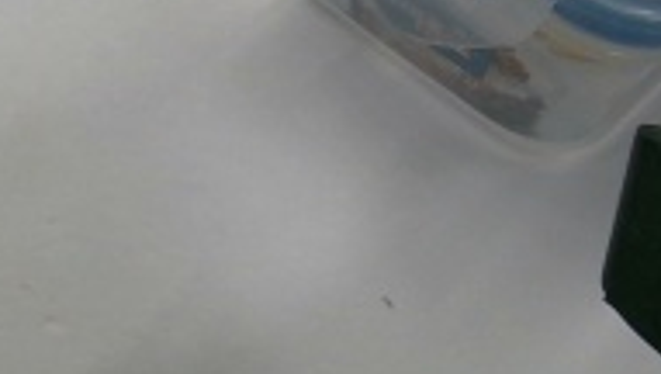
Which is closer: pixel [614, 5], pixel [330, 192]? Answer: Pixel [614, 5]
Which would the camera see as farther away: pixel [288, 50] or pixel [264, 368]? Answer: Pixel [288, 50]
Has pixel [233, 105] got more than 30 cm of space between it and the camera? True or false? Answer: False
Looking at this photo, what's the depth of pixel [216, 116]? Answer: Approx. 16.7 cm
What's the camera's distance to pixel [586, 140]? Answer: Approx. 17.7 cm
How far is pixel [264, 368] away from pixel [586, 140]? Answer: Approx. 8.9 cm
